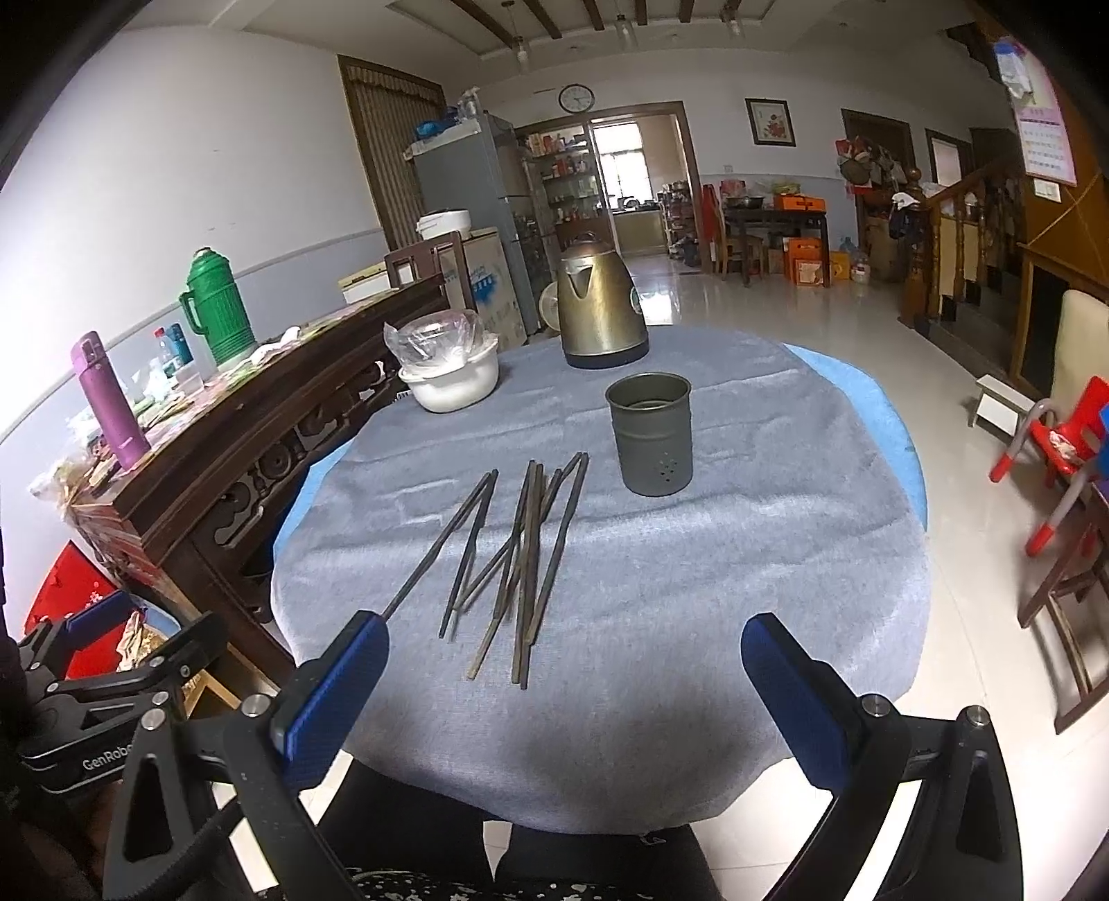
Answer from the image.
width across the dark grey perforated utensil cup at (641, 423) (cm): 7.0
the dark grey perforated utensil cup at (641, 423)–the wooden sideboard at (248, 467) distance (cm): 55.3
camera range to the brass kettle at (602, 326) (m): 0.651
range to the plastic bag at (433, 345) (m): 0.612
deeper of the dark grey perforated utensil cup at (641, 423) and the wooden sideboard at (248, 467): wooden sideboard
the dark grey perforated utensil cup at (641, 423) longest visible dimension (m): 0.121
